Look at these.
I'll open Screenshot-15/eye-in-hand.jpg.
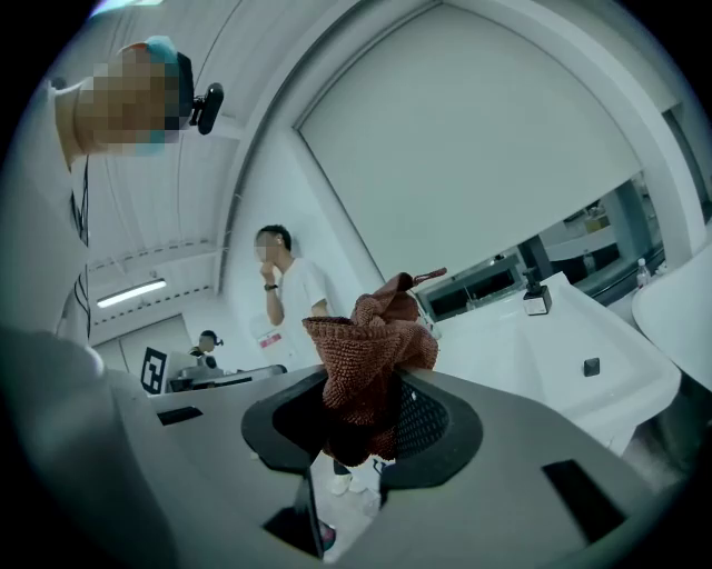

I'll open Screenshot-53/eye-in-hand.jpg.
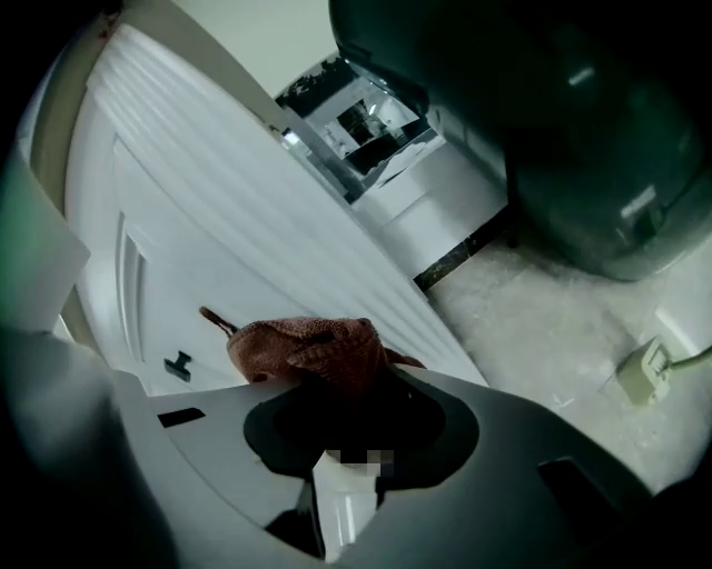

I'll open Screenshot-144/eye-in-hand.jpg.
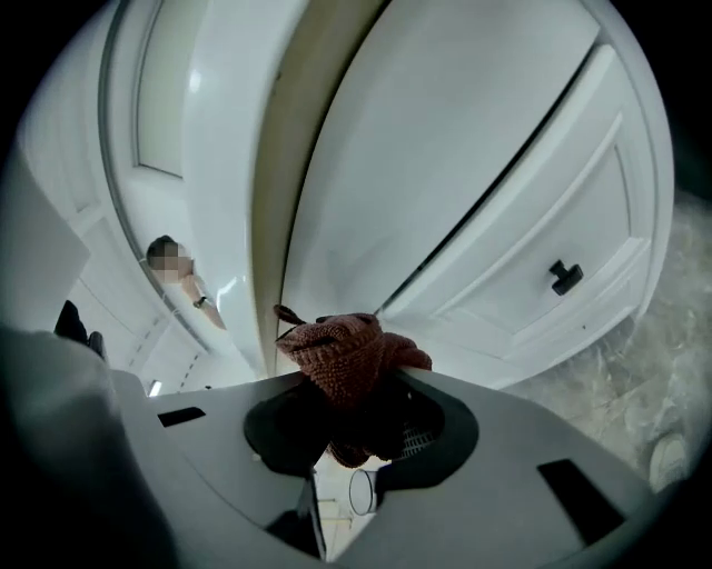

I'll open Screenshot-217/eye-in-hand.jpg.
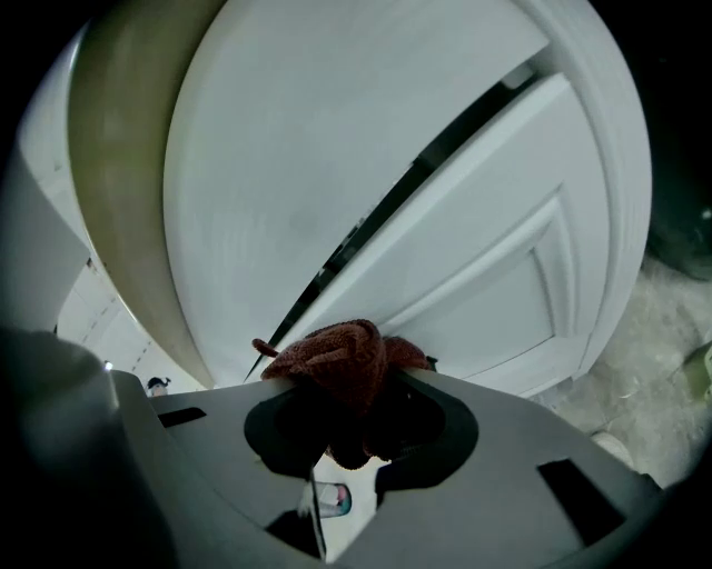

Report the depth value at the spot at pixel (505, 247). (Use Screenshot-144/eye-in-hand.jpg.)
Close to 0.09 m.

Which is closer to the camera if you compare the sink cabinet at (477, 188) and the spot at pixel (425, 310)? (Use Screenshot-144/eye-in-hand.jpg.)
The sink cabinet at (477, 188) is the nearer one.

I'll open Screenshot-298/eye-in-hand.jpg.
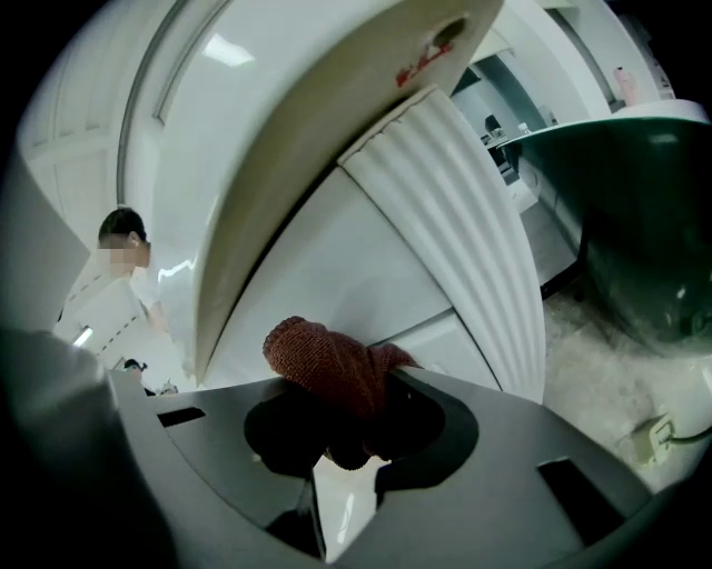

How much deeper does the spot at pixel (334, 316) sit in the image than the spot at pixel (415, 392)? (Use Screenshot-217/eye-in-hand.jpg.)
About 0.02 m further away.

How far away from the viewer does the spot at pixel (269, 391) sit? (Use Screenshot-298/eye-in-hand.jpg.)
Close to 0.06 m.

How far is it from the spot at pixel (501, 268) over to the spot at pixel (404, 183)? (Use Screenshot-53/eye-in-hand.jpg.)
Somewhere around 0.48 m.

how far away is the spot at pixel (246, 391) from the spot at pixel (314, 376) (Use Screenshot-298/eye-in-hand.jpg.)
Best guess: 0.03 m.

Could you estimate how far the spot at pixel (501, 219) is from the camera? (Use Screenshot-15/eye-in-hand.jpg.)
Approximately 0.54 m.

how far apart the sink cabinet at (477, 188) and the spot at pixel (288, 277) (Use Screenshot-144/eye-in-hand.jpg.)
I get 0.14 m.

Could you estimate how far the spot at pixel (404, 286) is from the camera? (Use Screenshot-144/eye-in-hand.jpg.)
Depth: 0.13 m.

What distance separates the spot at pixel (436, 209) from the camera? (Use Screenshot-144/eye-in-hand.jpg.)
It's 0.08 m away.

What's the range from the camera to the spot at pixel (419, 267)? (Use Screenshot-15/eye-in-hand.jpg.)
Around 0.81 m.

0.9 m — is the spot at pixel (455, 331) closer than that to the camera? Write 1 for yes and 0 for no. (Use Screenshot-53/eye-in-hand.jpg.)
1

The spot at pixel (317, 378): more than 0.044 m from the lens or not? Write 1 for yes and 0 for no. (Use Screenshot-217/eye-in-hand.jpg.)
1

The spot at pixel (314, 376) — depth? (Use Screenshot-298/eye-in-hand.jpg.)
0.08 m, roughly.

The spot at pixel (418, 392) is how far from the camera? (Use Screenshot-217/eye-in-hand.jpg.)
That's 0.07 m.

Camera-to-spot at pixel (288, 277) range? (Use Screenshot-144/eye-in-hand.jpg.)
Looks like 0.13 m.

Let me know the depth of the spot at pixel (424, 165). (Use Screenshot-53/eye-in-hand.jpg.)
0.46 m or so.

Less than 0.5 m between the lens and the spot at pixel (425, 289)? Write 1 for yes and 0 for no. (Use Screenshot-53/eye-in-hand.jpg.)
0

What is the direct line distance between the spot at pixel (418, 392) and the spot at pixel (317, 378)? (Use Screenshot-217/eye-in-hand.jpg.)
Best guess: 0.05 m.

